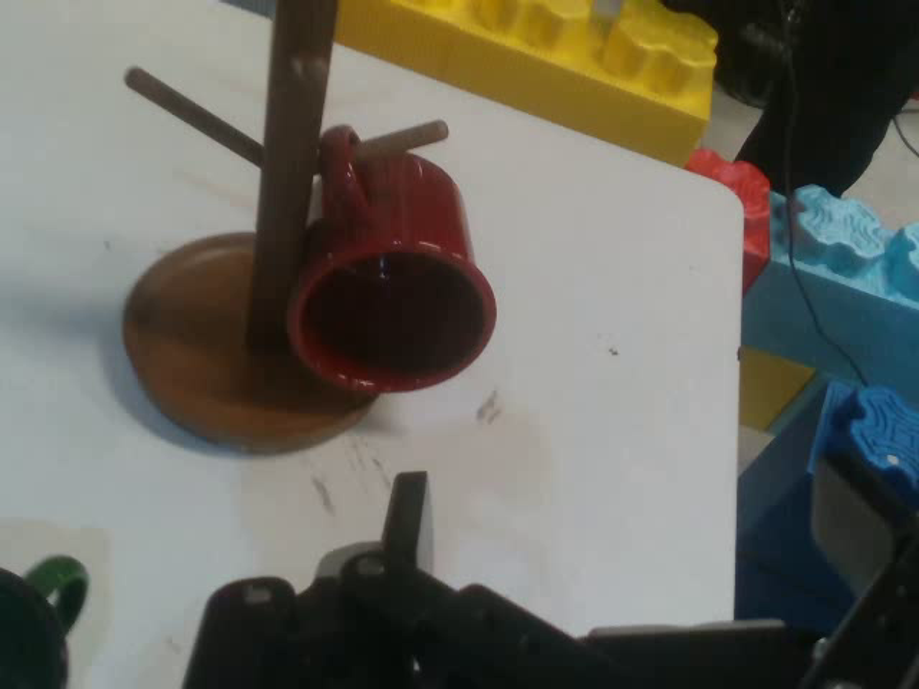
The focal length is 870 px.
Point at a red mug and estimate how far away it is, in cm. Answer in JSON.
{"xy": [394, 309], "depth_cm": 48.7}
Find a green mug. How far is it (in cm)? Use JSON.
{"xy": [39, 602], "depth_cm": 30.2}
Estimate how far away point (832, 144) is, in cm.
109.9
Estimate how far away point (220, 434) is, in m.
0.43
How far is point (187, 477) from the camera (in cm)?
42.9
